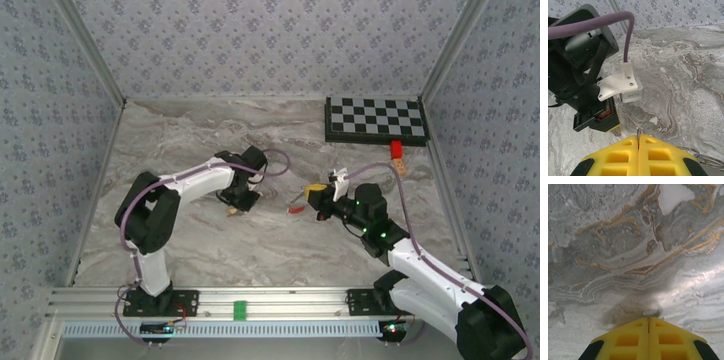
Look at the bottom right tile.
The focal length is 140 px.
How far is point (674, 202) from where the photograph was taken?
3.43 inches

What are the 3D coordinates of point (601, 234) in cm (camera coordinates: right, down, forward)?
(-2.3, -2.6, 10.0)

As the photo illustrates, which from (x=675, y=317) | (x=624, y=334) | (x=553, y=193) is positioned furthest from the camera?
(x=675, y=317)

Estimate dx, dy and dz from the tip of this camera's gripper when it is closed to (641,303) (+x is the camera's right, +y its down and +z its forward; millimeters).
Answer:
(-3, -9, 25)

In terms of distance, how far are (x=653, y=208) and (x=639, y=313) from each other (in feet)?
0.267

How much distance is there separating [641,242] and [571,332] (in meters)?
0.106

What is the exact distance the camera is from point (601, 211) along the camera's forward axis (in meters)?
0.094

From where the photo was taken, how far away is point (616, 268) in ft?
0.354

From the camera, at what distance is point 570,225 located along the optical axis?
0.100 m

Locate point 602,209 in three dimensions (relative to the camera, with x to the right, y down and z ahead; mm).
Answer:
(-21, -40, 94)

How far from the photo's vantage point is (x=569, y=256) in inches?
4.26

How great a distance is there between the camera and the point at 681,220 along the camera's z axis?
0.091 meters

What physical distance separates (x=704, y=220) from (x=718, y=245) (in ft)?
0.063

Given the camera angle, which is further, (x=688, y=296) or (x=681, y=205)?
(x=688, y=296)

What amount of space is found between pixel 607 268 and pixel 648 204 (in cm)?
5.3

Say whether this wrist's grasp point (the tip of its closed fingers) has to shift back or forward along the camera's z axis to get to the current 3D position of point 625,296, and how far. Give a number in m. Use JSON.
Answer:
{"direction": "forward", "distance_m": 0.024}

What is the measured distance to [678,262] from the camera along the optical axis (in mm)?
101

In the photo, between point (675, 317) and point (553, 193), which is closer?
point (553, 193)

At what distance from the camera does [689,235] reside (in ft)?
0.306

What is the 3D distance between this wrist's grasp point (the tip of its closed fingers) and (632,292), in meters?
0.031

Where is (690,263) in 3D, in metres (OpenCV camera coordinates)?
(0.039, -0.006, 0.101)

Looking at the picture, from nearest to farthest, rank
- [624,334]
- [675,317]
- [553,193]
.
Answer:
[624,334] < [553,193] < [675,317]

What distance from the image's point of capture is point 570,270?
0.113 m

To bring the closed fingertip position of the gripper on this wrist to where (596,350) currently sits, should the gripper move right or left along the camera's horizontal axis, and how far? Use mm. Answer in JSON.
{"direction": "left", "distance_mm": 24}

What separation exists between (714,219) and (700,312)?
73 millimetres

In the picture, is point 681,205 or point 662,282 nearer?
point 681,205

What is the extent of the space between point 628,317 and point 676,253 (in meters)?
0.066
